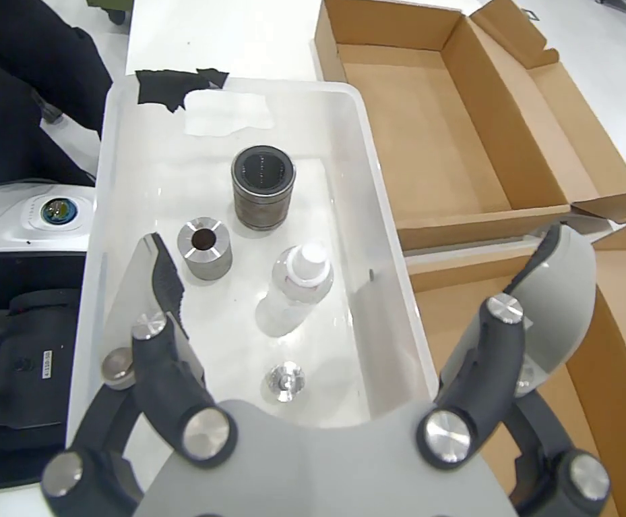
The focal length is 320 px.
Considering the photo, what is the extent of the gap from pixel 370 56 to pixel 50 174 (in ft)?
1.836

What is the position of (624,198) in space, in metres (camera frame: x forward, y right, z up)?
(0.286, 0.320, 0.058)

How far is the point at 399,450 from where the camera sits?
0.197ft

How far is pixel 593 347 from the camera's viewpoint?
285 millimetres

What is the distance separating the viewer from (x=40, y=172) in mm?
538

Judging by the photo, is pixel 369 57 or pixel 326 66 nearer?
pixel 326 66

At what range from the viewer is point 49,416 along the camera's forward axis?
20.27 inches

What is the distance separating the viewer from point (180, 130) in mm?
288

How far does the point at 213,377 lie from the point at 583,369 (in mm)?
343

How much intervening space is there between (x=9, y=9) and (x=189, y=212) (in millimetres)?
509

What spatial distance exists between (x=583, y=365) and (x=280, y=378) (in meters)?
0.293

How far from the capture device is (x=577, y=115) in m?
0.449

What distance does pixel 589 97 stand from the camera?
1454mm

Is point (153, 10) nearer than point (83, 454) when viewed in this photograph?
No

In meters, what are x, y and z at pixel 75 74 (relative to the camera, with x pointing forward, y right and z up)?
(0.552, -0.430, 0.326)

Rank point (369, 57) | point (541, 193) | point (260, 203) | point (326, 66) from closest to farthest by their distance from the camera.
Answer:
point (260, 203) → point (541, 193) → point (326, 66) → point (369, 57)

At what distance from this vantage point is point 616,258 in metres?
0.319

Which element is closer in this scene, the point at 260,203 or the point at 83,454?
the point at 83,454

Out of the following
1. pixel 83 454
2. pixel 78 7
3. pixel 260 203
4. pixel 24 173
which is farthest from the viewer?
pixel 78 7

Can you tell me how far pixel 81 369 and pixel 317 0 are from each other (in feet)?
1.762

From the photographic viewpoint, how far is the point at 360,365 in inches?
11.47

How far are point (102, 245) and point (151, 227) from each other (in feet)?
0.348

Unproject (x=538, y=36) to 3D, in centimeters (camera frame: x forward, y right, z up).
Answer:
(42.8, 36.0, 35.2)
